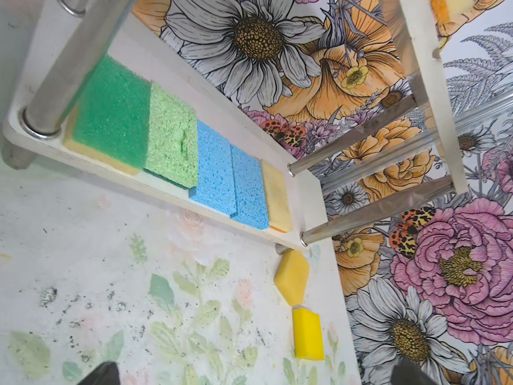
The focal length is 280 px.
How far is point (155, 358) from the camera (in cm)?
32.4
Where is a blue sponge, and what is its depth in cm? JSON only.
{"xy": [213, 192], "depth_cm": 37.8}
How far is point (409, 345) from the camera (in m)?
0.76
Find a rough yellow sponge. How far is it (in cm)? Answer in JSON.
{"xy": [290, 278], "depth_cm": 57.5}
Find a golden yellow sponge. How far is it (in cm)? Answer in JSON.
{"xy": [280, 216], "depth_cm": 48.7}
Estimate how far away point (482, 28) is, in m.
0.60
